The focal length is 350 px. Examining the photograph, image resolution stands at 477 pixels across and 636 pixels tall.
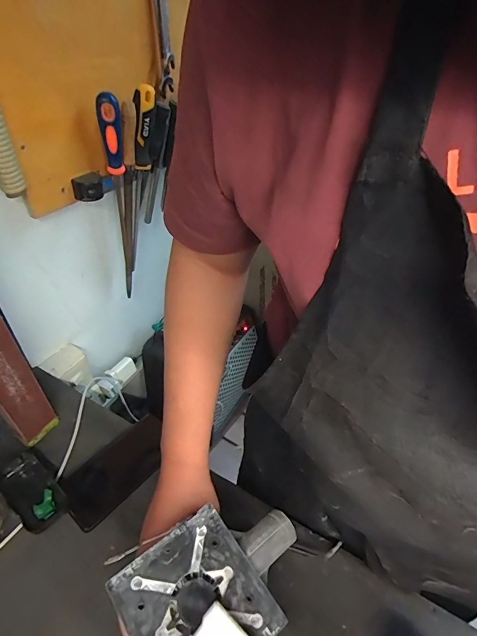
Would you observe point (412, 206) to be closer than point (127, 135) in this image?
Yes

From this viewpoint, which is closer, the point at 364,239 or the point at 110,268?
the point at 364,239

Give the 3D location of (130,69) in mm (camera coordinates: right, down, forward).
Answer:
(-154, -353, 503)

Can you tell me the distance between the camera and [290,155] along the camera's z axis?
0.200 metres

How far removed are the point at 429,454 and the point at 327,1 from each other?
0.252 metres

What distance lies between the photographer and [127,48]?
485mm

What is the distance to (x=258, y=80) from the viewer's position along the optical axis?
0.195 meters

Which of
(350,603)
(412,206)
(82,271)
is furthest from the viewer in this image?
(82,271)

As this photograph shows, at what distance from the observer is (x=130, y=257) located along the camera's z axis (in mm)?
654

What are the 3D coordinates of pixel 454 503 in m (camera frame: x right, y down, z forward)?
(0.136, 0.117, 0.223)

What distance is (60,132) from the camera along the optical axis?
455 millimetres

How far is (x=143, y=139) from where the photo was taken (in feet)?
1.726

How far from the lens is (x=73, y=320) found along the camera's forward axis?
655 mm

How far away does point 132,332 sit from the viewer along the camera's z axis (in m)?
0.812

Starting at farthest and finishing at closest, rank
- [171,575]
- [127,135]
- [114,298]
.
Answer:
[114,298] > [127,135] > [171,575]

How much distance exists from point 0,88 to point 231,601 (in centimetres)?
53.2

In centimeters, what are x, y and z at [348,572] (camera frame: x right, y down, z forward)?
(13.9, 32.3, 44.9)

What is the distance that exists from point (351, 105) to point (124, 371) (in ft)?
2.232

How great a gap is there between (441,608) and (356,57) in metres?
0.576

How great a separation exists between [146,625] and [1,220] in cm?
48.0

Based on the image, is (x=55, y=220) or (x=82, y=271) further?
(x=82, y=271)

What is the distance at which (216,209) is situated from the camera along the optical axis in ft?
0.864

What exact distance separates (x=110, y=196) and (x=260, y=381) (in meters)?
0.466
